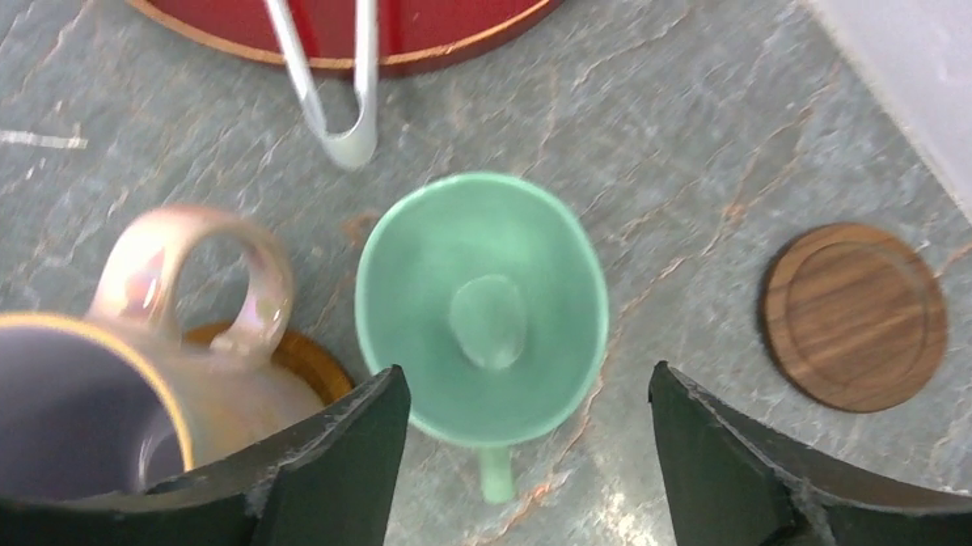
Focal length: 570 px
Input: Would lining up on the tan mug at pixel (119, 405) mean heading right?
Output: Nope.
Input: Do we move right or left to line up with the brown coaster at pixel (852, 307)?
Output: Pretty sure it's right.
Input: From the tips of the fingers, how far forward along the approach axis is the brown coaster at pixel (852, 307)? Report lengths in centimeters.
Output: That'd be 8.9 cm.
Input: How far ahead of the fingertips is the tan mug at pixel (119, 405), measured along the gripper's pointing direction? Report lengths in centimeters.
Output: About 2.6 cm, forward only.
